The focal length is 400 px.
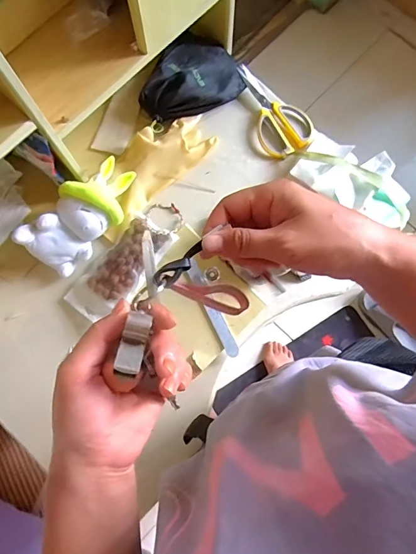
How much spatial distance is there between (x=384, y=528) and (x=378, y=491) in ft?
0.047

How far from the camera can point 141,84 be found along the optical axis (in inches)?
29.05

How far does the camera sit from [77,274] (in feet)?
2.235

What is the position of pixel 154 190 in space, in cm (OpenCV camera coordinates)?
(-9.6, -15.4, 70.8)

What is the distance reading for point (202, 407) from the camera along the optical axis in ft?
2.121

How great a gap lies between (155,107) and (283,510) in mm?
686

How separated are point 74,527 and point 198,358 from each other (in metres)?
0.383

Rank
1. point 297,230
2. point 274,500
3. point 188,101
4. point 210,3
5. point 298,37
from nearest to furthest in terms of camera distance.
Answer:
point 274,500
point 297,230
point 210,3
point 188,101
point 298,37

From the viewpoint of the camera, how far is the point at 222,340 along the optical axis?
634mm

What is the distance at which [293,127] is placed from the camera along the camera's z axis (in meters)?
0.739

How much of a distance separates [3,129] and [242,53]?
1.508 m

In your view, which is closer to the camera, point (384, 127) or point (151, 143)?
point (151, 143)

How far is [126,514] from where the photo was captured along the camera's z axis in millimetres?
287

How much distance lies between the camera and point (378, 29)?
1.894 meters

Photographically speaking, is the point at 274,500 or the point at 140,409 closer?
the point at 274,500

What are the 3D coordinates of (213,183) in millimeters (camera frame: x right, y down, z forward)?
(10, -169, 714)

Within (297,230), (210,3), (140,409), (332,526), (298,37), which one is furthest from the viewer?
(298,37)

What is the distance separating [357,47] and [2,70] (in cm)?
201.9

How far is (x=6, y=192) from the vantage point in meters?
0.707

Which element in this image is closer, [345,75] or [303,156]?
[303,156]

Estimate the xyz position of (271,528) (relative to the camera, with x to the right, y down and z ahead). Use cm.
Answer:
(3.1, 12.2, 19.3)

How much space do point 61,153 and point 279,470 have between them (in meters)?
0.527

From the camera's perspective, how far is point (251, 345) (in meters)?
1.395
